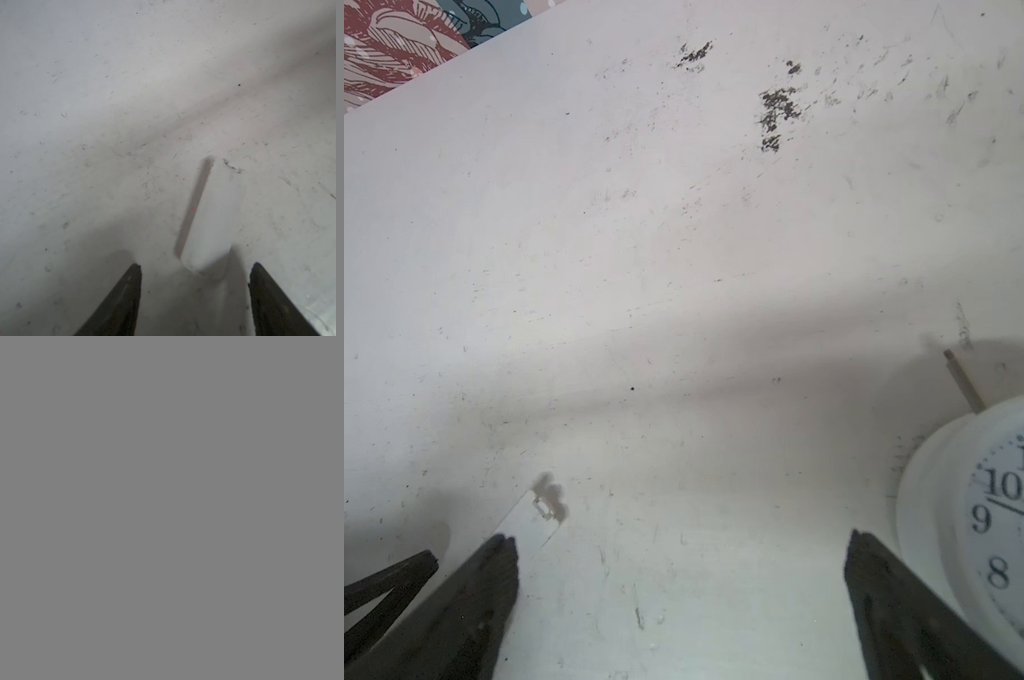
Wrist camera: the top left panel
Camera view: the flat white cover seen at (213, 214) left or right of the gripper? right
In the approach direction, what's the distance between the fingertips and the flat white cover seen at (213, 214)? 29 mm
